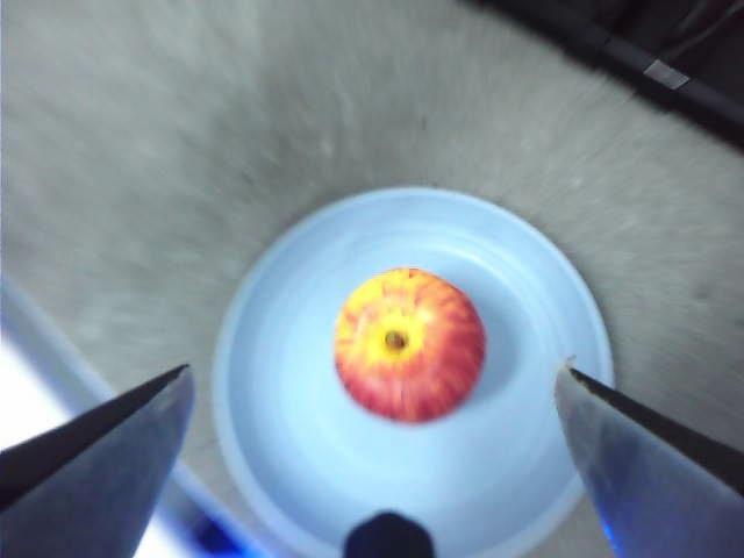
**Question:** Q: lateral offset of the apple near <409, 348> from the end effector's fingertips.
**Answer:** Roughly 12 millimeters to the right for the apple near <409, 348>.

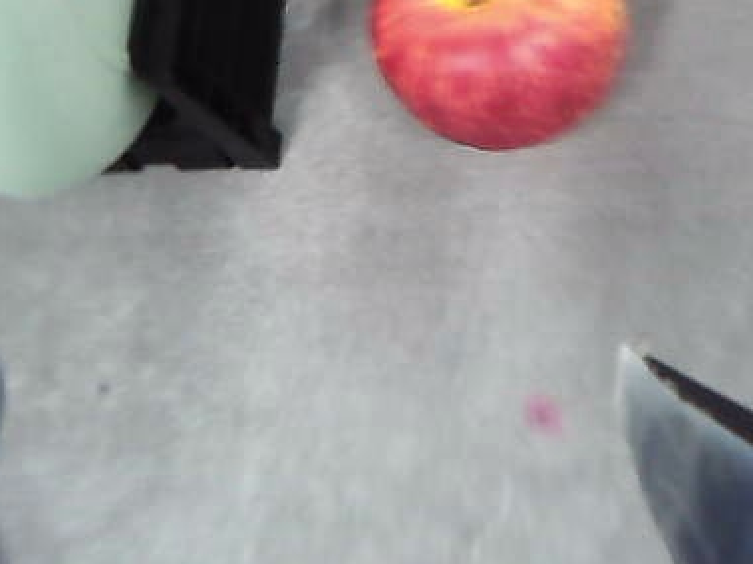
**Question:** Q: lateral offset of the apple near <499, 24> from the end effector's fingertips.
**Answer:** Roughly 49 millimeters to the right for the apple near <499, 24>.

